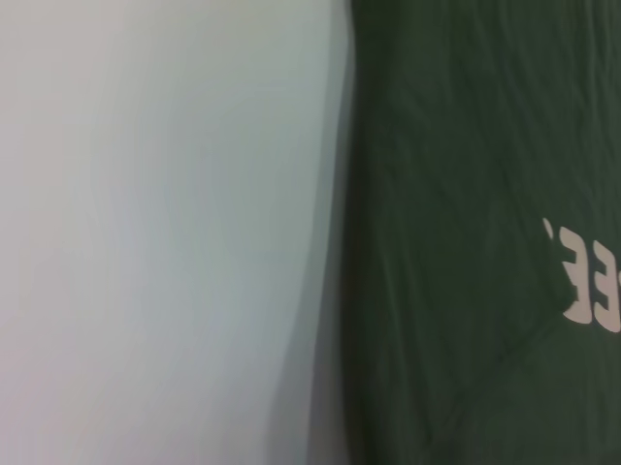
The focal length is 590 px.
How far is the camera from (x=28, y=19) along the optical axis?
0.16 meters

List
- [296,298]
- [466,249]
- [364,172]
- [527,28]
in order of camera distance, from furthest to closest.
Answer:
[527,28], [466,249], [364,172], [296,298]

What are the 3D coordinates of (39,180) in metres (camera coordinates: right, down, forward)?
(-0.068, -0.014, 0.153)

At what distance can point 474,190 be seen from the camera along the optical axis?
0.28 metres

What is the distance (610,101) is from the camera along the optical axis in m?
0.42

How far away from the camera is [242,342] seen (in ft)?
0.60

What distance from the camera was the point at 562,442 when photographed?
29.7 cm

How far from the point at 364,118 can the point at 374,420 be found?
0.385 ft

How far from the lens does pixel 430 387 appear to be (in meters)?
0.23

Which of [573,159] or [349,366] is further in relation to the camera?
[573,159]

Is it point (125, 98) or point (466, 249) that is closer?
point (125, 98)

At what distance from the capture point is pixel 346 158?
231mm

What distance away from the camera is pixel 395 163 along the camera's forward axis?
24.5 cm

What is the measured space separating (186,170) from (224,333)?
5.2cm

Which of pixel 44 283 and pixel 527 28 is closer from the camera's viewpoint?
pixel 44 283

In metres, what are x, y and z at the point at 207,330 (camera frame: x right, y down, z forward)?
(-0.029, 0.028, 0.177)

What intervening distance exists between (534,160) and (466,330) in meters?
0.12

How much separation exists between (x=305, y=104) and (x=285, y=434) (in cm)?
11.8

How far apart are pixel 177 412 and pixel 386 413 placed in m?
0.09

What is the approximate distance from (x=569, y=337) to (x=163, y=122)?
9.82 inches

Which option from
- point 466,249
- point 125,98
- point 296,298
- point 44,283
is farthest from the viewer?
point 466,249

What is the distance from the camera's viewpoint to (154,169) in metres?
0.17

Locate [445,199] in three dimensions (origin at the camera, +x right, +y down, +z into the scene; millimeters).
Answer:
(64, -17, 266)
